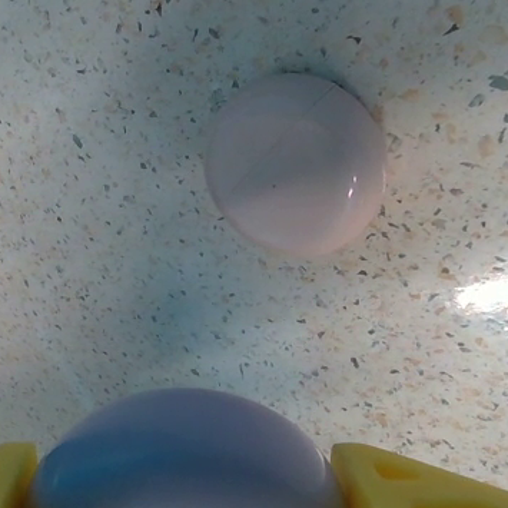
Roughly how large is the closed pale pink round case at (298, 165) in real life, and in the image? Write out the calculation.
Actual size ≈ 4.8 cm
Edges: (231, 98), (363, 230)
Size in the image = sqrt((363 - 231)^2 + (230 - 98)^2) = 187 px
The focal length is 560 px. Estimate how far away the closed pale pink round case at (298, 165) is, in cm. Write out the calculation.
Depth = focal length * actual size / size in the image = 560 * 4.8 / 187 = 14.4 cm
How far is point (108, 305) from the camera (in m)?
0.25
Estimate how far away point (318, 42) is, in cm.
14.1
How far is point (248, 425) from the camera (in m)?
0.08
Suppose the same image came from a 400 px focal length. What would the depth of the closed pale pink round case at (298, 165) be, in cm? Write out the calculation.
Depth = focal length * actual size / size in the image = 400 * 4.8 / 187 = 10.3 cm
